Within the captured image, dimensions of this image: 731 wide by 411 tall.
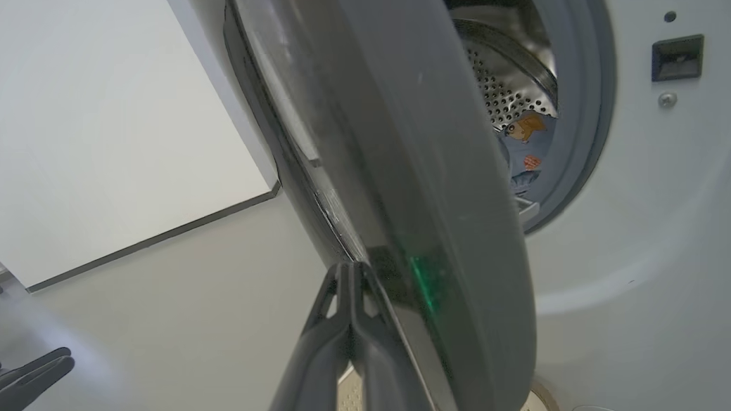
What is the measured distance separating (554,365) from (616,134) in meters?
0.242

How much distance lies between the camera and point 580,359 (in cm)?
32.2

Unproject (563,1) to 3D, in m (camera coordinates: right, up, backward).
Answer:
(0.112, 0.115, -0.202)

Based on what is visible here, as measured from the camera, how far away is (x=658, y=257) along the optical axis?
0.233 m

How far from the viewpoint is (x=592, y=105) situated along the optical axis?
8.76 inches

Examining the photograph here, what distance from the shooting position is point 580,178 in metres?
0.255

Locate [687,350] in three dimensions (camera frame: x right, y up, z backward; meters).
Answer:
(0.232, -0.104, -0.251)

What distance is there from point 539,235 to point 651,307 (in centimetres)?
9.0

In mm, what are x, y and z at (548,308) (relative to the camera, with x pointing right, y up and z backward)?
(167, -95, -321)

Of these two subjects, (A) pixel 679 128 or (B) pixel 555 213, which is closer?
(A) pixel 679 128

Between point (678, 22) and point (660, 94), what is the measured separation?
3.7 centimetres

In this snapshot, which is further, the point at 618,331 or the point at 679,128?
the point at 618,331

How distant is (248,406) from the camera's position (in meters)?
0.602

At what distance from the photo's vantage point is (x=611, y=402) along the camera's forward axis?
1.059 ft

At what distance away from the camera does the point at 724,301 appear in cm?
21.8

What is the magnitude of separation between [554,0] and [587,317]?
242 millimetres

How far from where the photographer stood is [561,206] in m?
0.276

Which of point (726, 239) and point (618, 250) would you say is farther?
point (618, 250)

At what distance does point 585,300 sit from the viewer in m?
0.288

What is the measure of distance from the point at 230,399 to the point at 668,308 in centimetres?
67.6

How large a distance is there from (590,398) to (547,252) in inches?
6.41
